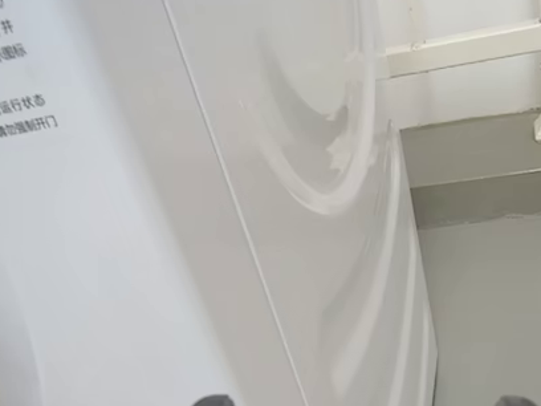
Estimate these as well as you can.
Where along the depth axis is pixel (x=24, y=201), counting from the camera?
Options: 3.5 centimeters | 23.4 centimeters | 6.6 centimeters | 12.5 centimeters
23.4 centimeters
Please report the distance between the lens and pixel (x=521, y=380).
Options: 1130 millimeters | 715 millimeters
715 millimeters
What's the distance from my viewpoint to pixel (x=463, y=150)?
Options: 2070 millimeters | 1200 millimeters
1200 millimeters
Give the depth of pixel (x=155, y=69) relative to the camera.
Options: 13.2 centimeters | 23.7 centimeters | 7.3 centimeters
23.7 centimeters
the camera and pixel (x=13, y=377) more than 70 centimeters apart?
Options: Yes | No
No
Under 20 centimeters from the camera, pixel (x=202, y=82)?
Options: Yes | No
No
